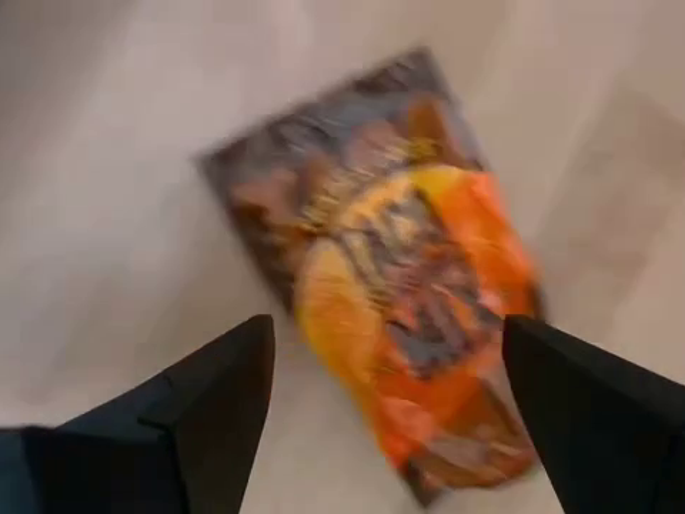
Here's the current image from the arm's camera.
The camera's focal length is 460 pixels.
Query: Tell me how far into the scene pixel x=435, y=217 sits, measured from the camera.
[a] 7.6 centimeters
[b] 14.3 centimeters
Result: b
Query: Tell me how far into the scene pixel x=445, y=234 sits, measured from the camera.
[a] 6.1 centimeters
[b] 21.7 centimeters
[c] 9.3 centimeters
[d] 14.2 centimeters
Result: d
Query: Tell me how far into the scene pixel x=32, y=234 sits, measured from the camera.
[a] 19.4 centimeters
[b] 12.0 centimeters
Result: b
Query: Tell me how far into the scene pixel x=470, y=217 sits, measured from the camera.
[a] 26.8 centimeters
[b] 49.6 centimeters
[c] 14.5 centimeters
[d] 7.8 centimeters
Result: c
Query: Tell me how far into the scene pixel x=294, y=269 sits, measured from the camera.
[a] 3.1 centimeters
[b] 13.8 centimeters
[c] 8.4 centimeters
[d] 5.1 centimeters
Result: b
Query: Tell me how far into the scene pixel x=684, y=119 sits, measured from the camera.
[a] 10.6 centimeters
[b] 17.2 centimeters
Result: b
